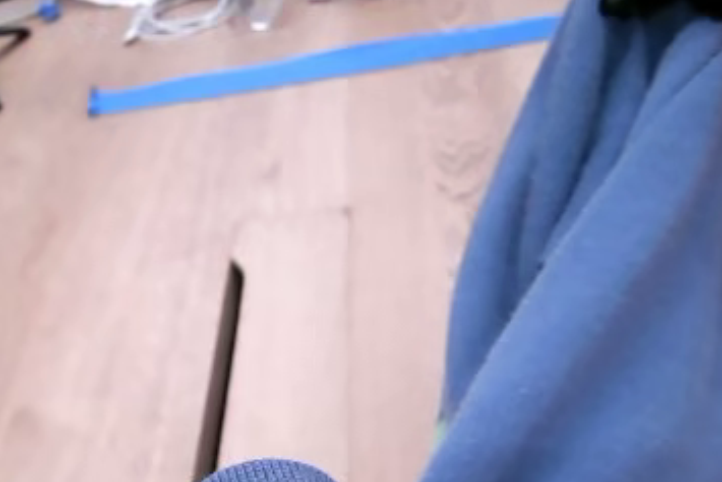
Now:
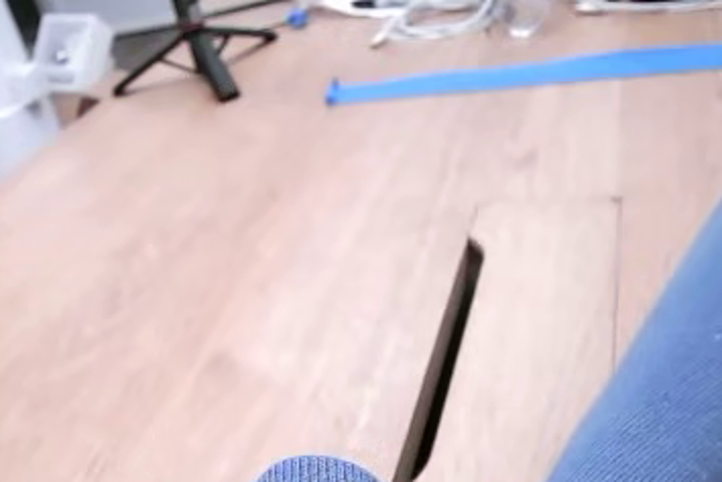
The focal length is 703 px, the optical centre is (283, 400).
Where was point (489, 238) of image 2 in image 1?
[247, 260]
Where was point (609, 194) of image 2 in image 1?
[341, 205]
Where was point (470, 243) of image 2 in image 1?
[233, 265]
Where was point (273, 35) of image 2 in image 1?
[26, 31]
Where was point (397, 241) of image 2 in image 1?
[169, 268]
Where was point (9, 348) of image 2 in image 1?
out of view
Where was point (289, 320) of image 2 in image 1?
[81, 365]
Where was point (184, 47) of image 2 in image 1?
out of view
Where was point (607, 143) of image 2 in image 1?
[339, 148]
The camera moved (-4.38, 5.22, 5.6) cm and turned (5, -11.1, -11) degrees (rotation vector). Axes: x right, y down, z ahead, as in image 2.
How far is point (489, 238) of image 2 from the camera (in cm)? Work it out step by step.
Match in image 1: (247, 260)
Lens distortion: small
Without the rotation = (247, 260) rotated by (-5, 11.1, 11) degrees = (404, 330)
Shift in y = 330 − 238 = 92 px
Pixels from centre = 330 − 400 = -70 px
Depth = (focal length × move down − pixels from centre × move ahead) ÷ shift = (703 × 5.22 − (-70) × 5.6) ÷ 92 = (3669.66 − (-392)) ÷ 92 = 4061.66 ÷ 92 = 44.1 cm
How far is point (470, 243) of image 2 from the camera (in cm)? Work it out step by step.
Match in image 1: (233, 265)
Lens distortion: small
Without the rotation = (233, 265) rotated by (-5, 11.1, 11) degrees = (390, 333)
Shift in y = 333 − 243 = 90 px
Pixels from centre = 333 − 400 = -67 px
Depth = (focal length × move down − pixels from centre × move ahead) ÷ shift = (703 × 5.22 − (-67) × 5.6) ÷ 90 = (3669.66 − (-375.2)) ÷ 90 = 4044.86 ÷ 90 = 44.9 cm
